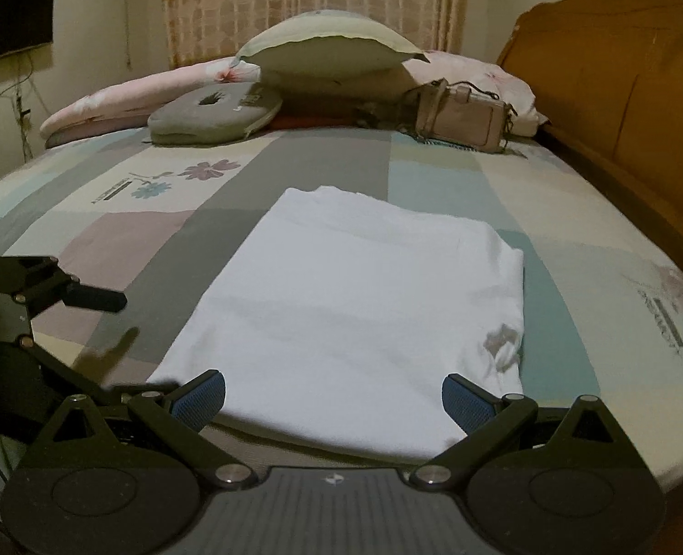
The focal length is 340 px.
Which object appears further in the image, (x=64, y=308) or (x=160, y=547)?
(x=64, y=308)

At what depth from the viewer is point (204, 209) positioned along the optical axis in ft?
1.36

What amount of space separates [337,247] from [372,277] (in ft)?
0.18

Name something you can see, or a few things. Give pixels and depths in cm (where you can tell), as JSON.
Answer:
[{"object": "grey round cushion", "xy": [213, 113], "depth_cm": 67.0}, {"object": "patchwork bedspread", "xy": [574, 238], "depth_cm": 37.6}, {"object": "white garment", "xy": [359, 311], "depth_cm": 25.4}, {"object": "beige handbag", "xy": [464, 116], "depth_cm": 67.0}, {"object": "wooden headboard", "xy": [619, 101]}]

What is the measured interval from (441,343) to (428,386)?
38 millimetres

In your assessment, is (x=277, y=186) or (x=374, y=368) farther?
(x=277, y=186)

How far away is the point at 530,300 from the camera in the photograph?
0.27 meters

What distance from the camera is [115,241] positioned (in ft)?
1.17

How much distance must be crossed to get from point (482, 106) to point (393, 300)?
0.62 metres

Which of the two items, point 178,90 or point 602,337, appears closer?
point 602,337

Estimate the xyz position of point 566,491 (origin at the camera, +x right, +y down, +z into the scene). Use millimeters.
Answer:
(42, 39, 42)

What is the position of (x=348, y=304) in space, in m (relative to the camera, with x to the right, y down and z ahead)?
(0.005, 0.021, 0.260)

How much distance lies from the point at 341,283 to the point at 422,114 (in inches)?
24.15

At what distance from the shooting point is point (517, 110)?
0.76 m

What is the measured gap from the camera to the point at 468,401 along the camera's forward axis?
0.11m

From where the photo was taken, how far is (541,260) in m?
0.33

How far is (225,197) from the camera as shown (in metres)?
0.44

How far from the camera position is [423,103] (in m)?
0.70
